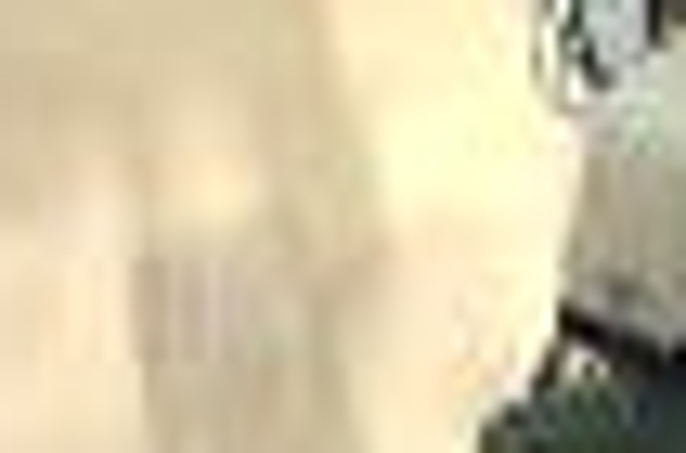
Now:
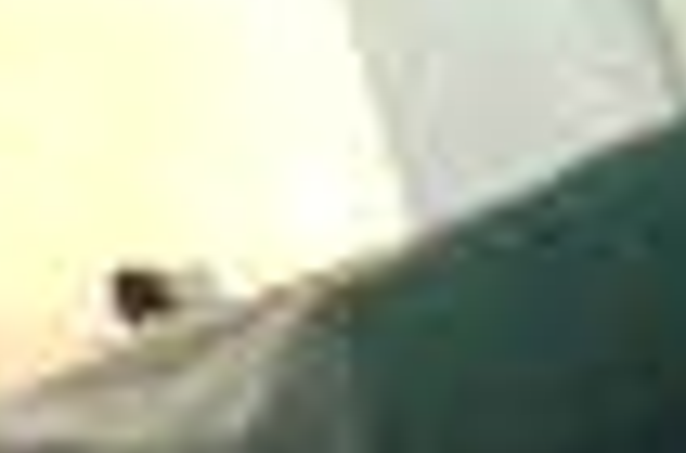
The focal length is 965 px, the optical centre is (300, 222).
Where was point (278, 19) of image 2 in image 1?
out of view
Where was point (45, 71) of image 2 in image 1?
out of view
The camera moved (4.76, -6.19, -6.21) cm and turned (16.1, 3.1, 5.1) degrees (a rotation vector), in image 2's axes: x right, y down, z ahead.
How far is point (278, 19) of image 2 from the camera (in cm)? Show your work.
In image 1: out of view, so can't triangulate
Depth ≈ 80.2 cm
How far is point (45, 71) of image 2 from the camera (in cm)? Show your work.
In image 1: out of view, so can't triangulate
Depth ≈ 57.8 cm
